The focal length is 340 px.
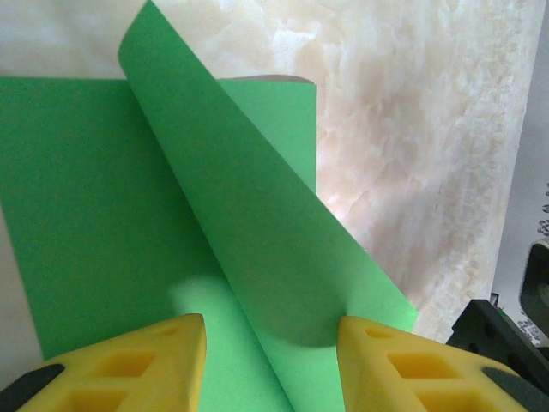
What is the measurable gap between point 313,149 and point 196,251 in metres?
0.060

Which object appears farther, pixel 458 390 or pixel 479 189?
pixel 479 189

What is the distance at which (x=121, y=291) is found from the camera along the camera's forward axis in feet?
0.271

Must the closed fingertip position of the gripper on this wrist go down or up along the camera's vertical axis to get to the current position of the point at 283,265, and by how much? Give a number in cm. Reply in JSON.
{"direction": "up", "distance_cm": 2.0}

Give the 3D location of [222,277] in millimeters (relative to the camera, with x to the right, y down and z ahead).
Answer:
(-14, 21, 102)

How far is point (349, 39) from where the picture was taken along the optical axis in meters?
0.133

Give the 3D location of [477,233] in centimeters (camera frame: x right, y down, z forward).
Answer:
(23.2, 2.7, 37.3)

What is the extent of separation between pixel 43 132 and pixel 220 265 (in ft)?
0.166

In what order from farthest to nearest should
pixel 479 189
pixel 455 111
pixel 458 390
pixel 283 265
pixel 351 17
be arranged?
pixel 479 189 > pixel 455 111 > pixel 351 17 > pixel 283 265 > pixel 458 390

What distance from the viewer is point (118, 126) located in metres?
0.075

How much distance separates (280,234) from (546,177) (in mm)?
594

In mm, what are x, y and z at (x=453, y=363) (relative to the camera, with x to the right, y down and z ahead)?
(36, 30, 65)

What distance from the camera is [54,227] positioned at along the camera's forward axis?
7.0cm

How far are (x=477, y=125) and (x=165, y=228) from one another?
303 millimetres

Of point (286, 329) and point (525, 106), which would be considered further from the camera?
point (525, 106)

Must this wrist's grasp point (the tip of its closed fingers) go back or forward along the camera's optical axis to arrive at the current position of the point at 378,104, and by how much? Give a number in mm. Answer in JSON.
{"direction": "forward", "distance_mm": 66}

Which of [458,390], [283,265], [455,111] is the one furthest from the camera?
[455,111]

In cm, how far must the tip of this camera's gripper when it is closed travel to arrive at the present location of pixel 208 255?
2.8

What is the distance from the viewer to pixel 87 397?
0.194 feet

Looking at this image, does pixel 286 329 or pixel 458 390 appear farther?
pixel 286 329

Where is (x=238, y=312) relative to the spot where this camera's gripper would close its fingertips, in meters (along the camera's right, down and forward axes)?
(-0.011, -0.001, 0.015)

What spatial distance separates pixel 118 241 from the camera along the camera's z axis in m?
0.080

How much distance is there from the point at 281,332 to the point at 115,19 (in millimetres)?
88

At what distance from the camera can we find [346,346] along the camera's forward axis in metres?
0.084

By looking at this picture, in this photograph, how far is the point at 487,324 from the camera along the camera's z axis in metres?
0.160

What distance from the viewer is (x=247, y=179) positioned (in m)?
0.074
